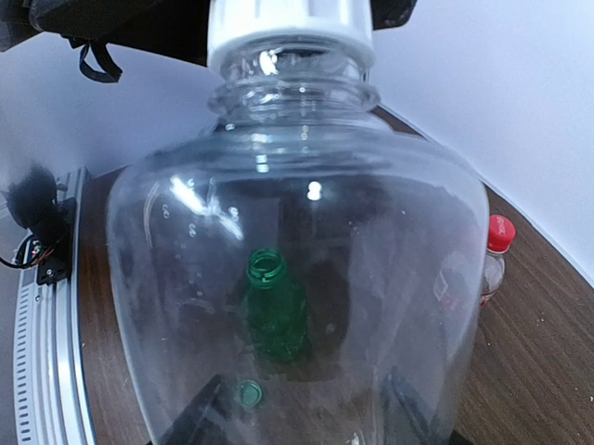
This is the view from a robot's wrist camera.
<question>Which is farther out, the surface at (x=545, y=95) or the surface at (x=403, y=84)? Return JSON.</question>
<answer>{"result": "surface at (x=403, y=84)"}</answer>
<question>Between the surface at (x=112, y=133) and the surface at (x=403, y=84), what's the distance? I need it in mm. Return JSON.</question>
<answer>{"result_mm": 657}</answer>
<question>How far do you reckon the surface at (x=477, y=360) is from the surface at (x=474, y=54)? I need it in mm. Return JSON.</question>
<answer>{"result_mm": 499}</answer>
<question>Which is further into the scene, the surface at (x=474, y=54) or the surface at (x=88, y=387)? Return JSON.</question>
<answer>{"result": "surface at (x=474, y=54)"}</answer>
